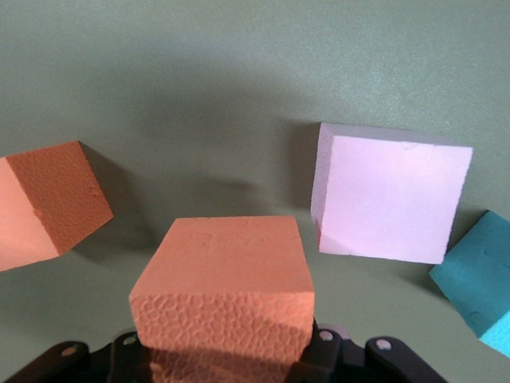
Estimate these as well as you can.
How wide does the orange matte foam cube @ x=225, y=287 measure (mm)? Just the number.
58
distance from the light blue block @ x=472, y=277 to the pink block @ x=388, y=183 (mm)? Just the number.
97
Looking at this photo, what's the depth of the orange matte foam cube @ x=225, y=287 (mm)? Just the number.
98
